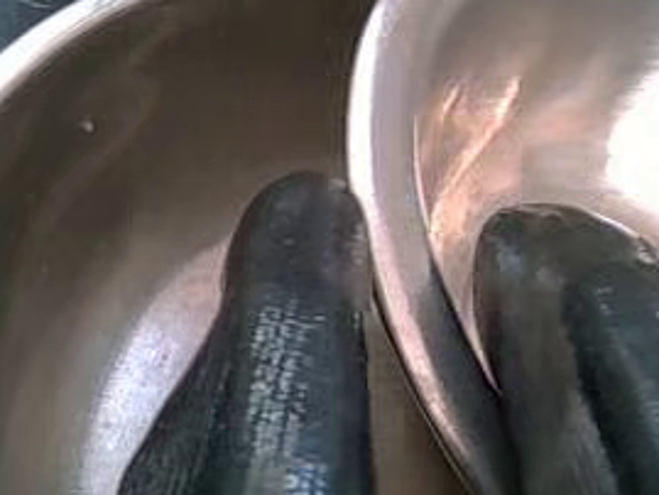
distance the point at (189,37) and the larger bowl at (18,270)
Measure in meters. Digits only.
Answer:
0.046
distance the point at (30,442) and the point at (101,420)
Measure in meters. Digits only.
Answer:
0.011
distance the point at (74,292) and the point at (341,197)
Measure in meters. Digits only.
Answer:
0.051
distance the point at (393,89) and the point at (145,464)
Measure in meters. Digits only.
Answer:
0.063
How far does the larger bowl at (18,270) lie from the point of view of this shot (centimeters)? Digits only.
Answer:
12.1
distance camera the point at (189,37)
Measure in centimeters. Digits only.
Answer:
14.5
